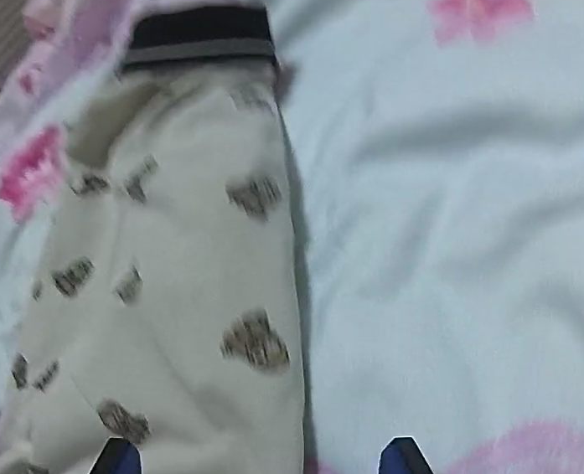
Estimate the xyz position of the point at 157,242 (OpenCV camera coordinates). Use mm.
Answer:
(-56, 2, 213)

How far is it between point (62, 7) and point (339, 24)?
54.6 centimetres

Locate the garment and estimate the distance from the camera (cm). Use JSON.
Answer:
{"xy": [184, 320], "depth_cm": 18.9}

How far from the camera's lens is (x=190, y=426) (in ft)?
0.557

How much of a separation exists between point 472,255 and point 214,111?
14.0 centimetres

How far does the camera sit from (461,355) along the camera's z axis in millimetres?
136

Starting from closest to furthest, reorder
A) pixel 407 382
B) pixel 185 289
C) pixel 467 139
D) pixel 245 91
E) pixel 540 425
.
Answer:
pixel 540 425 → pixel 407 382 → pixel 467 139 → pixel 185 289 → pixel 245 91

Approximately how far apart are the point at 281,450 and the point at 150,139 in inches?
6.58

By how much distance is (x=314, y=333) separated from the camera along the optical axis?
17.1 cm

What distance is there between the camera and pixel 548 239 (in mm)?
136

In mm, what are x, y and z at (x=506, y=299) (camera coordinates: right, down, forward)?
(60, 16, 136)

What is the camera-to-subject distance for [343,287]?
0.172 m

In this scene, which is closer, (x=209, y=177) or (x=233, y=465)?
(x=233, y=465)

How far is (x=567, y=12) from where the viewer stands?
17.4cm

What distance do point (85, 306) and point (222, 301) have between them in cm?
8.3

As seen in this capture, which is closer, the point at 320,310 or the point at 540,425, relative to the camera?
the point at 540,425

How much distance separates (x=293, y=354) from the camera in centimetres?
16.6

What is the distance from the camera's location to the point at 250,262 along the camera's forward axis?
0.616ft
